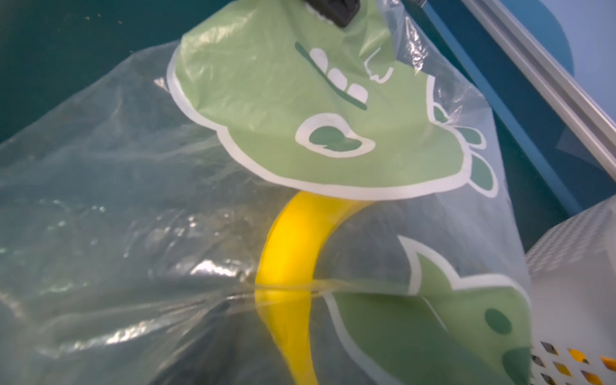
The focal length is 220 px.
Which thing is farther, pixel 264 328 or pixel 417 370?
pixel 264 328

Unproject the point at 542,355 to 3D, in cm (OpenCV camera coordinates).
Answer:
(15.8, 10.7, 14.5)

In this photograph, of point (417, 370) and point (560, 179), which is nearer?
point (417, 370)

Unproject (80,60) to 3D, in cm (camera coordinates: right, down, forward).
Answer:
(-16.9, -8.6, 16.1)

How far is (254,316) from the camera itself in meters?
0.09

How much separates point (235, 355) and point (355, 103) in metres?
0.14

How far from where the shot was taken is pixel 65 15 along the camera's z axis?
173mm

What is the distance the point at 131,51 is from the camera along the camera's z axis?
6.91 inches

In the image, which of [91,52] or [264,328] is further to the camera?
[91,52]

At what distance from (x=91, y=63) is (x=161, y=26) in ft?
0.23

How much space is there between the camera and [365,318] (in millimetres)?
90

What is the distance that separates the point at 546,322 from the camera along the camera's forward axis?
145mm

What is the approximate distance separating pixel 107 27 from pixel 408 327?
29.4 cm

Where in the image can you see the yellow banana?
[293, 246]

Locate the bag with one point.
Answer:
(300, 116)

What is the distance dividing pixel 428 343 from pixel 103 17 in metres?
0.32

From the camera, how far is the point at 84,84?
152 millimetres

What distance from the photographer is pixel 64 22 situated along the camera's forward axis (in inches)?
6.72

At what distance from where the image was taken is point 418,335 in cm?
9.4
